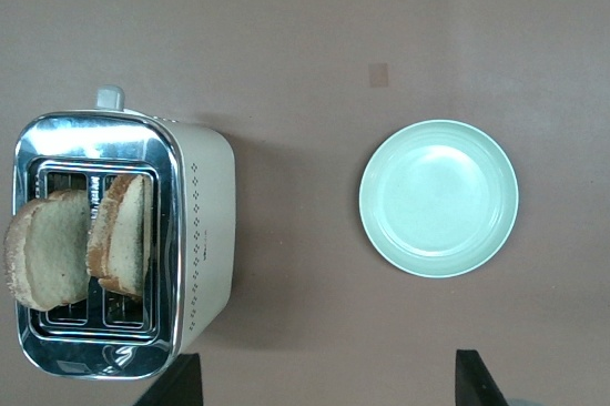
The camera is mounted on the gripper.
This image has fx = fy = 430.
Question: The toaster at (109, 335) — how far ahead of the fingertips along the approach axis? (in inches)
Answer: About 8.8 inches.

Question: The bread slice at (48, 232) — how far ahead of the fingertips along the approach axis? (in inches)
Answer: About 7.8 inches.

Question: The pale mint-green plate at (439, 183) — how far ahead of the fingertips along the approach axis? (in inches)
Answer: About 15.5 inches.

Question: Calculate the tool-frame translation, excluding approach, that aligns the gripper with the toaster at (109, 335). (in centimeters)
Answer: 22.1 centimeters to the left and 8.5 centimeters down.

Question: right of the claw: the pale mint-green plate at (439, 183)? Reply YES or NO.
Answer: YES.

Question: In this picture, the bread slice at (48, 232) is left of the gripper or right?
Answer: Left.

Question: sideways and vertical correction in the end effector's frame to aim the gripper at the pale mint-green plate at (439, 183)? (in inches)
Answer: 4.5 inches to the right and 1.9 inches up.

